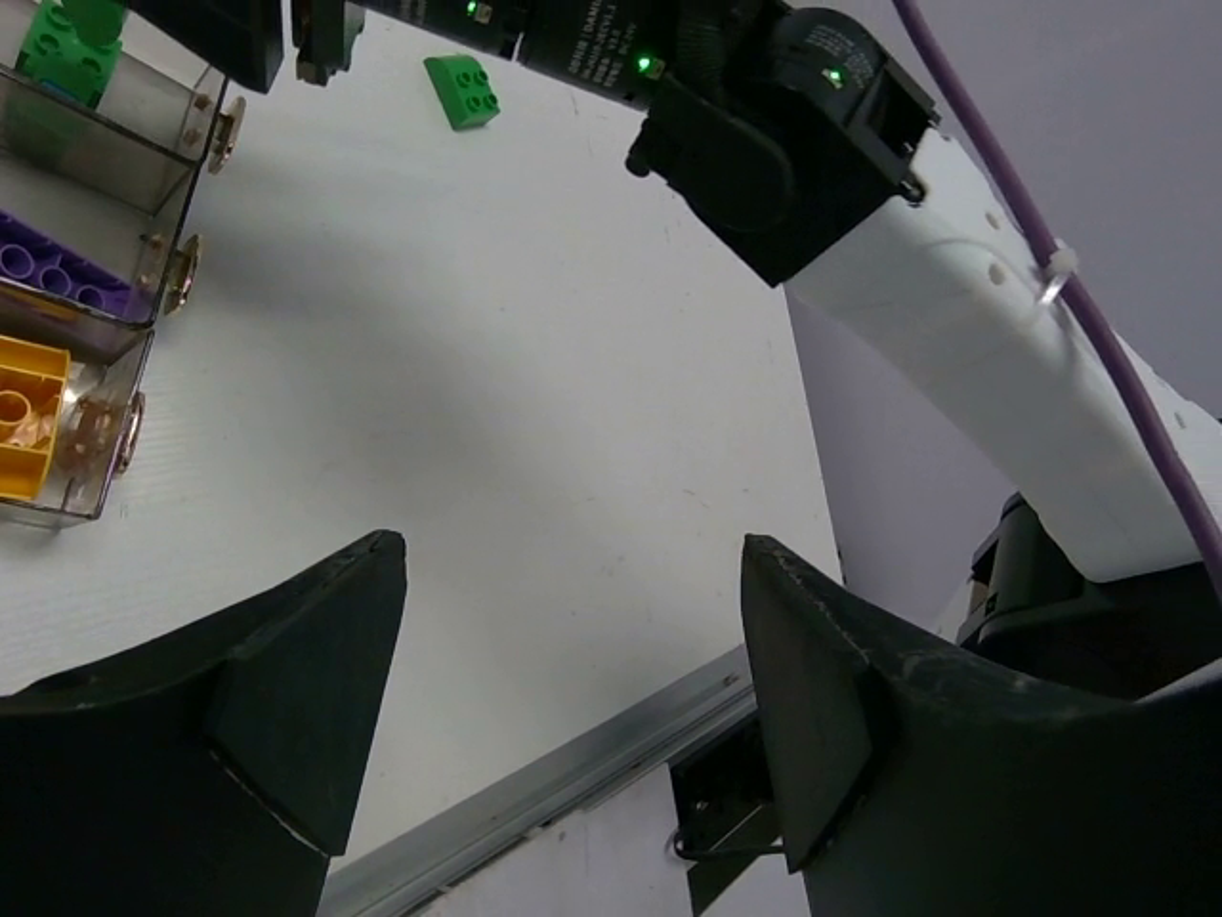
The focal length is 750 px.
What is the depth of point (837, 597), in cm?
10.6
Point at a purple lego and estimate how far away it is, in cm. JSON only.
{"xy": [35, 258], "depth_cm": 30.9}
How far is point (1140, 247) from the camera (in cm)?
64.1
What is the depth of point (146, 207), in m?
0.36
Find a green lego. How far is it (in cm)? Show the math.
Position in the image: (461, 81)
Edges: (440, 97), (487, 77)
Span in pixels = √((487 − 440)² + (97 − 77)²) = 51 px
Real span ≈ 3.6 cm
Distance from the camera = focal length × real span ÷ span in pixels = 750 × 3.6 ÷ 51 = 52.9 cm
